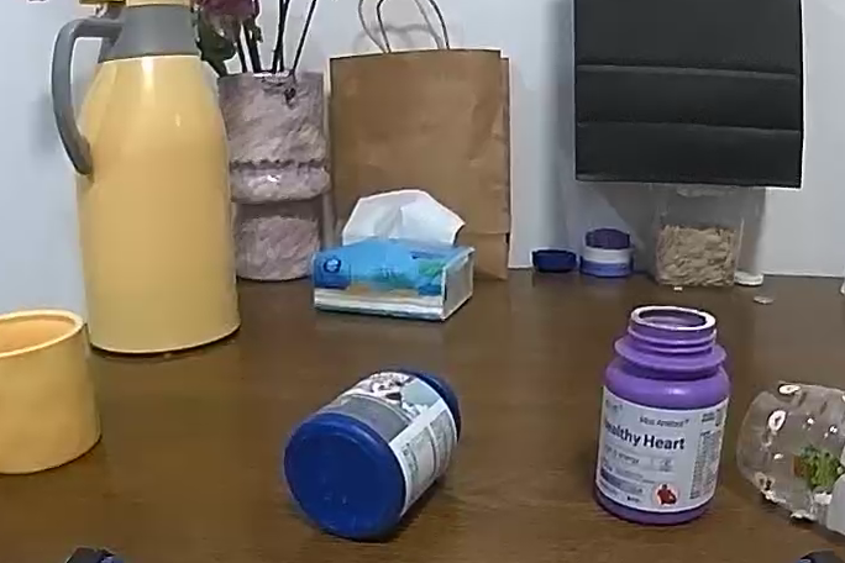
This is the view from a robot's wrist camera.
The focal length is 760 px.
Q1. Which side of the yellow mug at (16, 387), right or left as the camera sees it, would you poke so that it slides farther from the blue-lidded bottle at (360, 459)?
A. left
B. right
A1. B

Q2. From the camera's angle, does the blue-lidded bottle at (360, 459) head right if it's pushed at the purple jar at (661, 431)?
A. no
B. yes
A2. B

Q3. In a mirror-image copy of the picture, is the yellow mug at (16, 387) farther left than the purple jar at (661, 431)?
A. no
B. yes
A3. A

